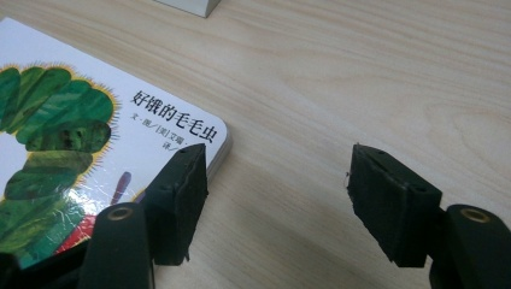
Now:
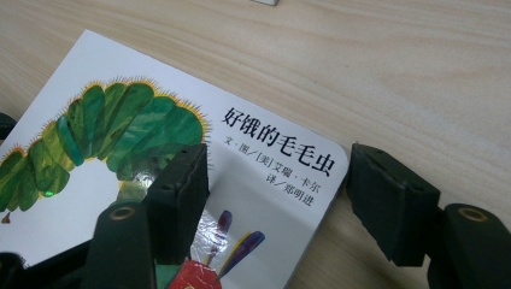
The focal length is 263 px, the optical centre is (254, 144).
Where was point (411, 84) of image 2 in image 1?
[305, 84]
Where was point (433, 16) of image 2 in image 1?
[323, 36]
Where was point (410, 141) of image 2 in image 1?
[302, 126]
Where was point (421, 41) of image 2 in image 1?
[314, 53]
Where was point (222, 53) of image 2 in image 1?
[157, 53]
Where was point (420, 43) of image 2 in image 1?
[313, 55]
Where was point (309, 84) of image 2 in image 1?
[229, 81]
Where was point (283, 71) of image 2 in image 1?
[209, 70]
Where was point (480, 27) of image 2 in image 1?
[352, 47]
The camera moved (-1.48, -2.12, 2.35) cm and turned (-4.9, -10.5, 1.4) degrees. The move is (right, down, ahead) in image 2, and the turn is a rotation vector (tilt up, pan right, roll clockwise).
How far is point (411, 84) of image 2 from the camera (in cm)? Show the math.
In image 1: (305, 84)
Lens distortion: small
With the camera's turn undone = (305, 84) rotated by (4.9, 10.5, -1.4) degrees = (358, 54)
Shift in x = 358 − 411 = -53 px
Pixels from centre = 358 − 254 = 104 px
Depth = (focal length × move right − pixels from centre × move ahead) / shift = (263 × (-1.48) − 104 × 2.35) / (-53) = (-389.24 − 244.4) / (-53) = -633.64 / (-53) = 12.0 cm
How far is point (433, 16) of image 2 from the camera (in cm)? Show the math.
In image 1: (323, 36)
Lens distortion: small
With the camera's turn undone = (323, 36) rotated by (4.9, 10.5, -1.4) degrees = (379, -3)
Shift in x = 379 − 433 = -54 px
Pixels from centre = 379 − 254 = 125 px
Depth = (focal length × move right − pixels from centre × move ahead) / shift = (263 × (-1.48) − 125 × 2.35) / (-54) = (-389.24 − 293.75) / (-54) = -682.99 / (-54) = 12.6 cm
